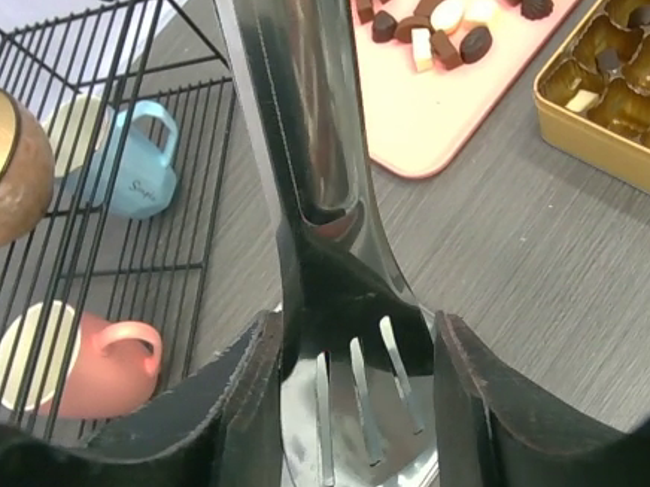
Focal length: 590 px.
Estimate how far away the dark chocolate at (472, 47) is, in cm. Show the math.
Real size ~ 3.3 cm
Endpoints: (462, 58), (489, 31)
Apparent size = sqrt((489 - 462)**2 + (58 - 31)**2) = 38 px
Depth = focal length * real size / apparent size = 590 * 3.3 / 38 = 51.2 cm
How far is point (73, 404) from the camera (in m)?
0.426
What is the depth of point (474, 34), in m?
0.526
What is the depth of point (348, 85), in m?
0.100
